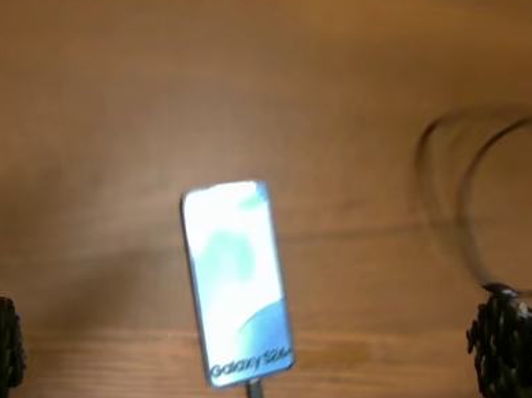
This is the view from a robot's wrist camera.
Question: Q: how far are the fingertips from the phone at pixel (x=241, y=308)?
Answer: approx 0.284 metres

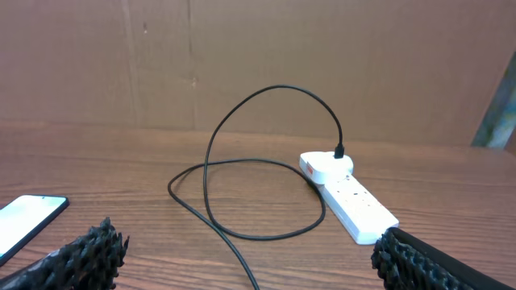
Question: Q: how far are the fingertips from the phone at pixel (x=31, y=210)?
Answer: approx 0.403 metres

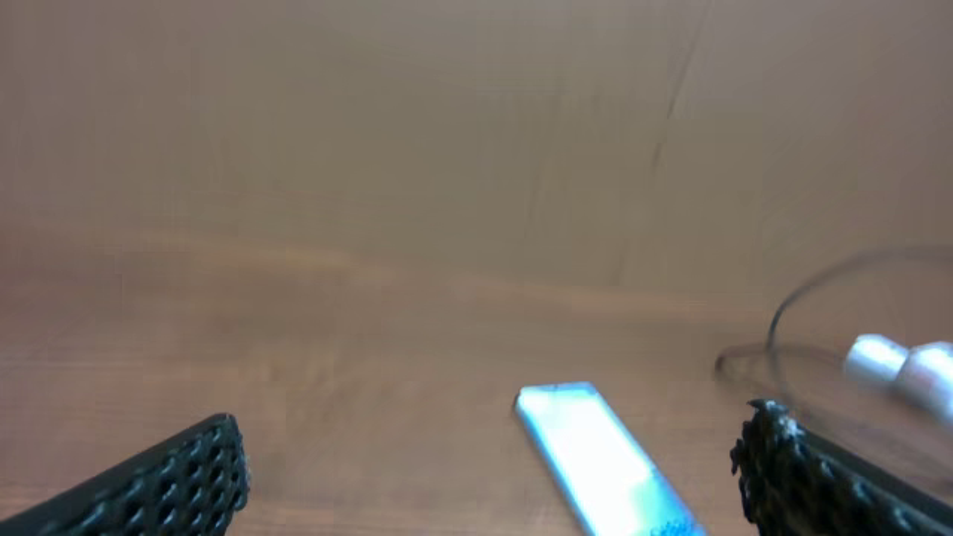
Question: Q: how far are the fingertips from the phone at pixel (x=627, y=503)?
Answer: approx 0.279 metres

